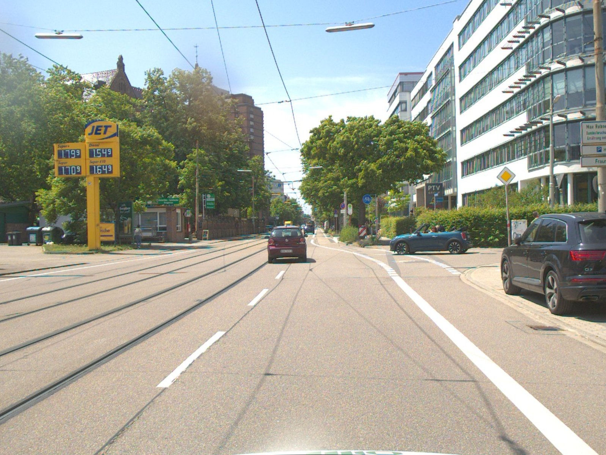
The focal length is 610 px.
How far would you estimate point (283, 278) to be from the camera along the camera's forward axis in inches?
725

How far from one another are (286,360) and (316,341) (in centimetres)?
123

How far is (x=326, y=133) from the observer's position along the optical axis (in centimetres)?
4487

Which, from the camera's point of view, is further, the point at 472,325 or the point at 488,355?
the point at 472,325

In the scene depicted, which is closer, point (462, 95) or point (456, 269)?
point (456, 269)

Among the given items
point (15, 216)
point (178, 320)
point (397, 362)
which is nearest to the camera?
point (397, 362)

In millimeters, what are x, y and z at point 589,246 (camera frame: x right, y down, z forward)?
(4729, 300, 9961)

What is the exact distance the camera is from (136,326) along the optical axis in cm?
993

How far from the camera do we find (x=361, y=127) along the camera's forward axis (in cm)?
4212

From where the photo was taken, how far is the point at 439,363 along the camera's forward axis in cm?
710

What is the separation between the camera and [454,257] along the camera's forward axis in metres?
26.0

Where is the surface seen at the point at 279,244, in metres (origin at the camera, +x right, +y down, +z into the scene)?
(-0.92, 0.65, 24.43)

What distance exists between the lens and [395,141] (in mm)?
42081

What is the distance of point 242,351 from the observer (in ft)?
25.4

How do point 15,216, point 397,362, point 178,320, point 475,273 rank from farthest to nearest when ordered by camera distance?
1. point 15,216
2. point 475,273
3. point 178,320
4. point 397,362

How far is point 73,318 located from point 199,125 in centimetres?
7078

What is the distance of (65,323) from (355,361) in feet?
18.7

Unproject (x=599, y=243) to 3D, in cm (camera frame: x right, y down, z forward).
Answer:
(485, 25, 988)

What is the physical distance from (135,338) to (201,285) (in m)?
7.91

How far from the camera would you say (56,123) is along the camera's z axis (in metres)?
63.2

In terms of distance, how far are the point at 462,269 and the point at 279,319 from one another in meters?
11.2

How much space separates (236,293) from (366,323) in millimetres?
5126

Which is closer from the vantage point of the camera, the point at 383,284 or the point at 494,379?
the point at 494,379
